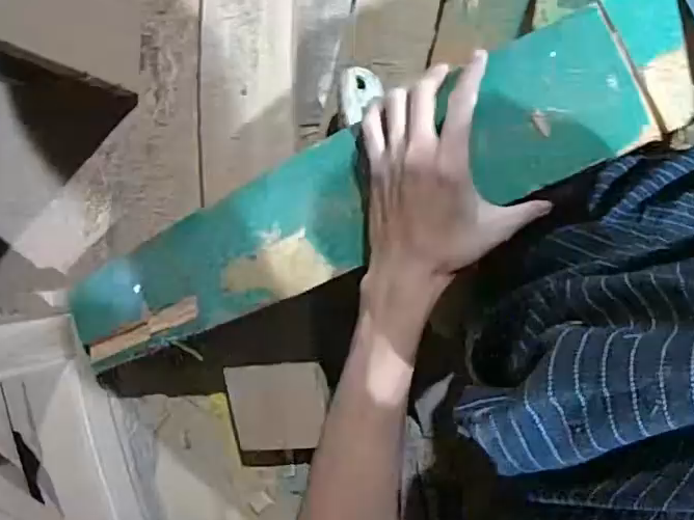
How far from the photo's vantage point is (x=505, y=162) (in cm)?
40.8

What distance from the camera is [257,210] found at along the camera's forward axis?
524 mm

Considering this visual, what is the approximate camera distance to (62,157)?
71.1cm

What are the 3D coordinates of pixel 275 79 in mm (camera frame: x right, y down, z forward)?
(-77, -173, 622)

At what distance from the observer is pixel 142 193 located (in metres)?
0.698

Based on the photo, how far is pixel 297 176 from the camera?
1.642 feet

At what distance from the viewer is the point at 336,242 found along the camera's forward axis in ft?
1.584

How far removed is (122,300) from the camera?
625 mm

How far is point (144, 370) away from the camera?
0.679 metres

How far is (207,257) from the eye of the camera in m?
0.554
